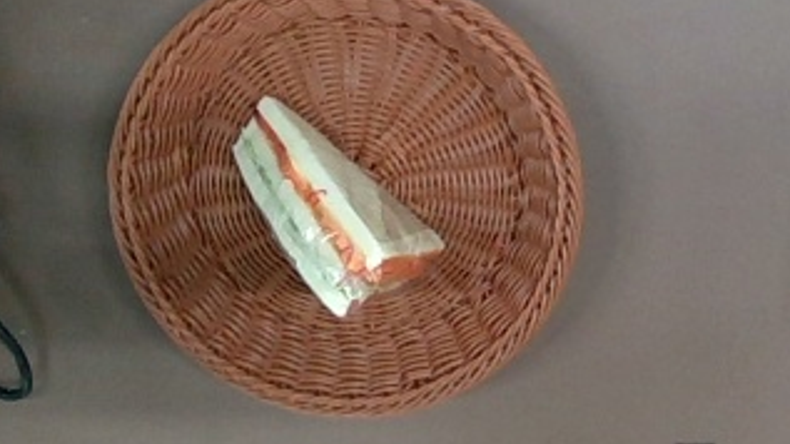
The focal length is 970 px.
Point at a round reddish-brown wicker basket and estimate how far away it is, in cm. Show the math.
Location: (188, 280)
Edges: (110, 189), (581, 189)
Span in pixels = 581 − 110 = 471 px
Actual span ≈ 29.1 cm
Distance = focal length × actual span ÷ span in pixels = 970 × 29.1 ÷ 471 = 59.9 cm
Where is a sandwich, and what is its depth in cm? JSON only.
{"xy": [332, 210], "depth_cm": 55.4}
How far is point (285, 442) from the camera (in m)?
0.695
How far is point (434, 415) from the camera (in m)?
0.693
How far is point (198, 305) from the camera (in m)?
0.631
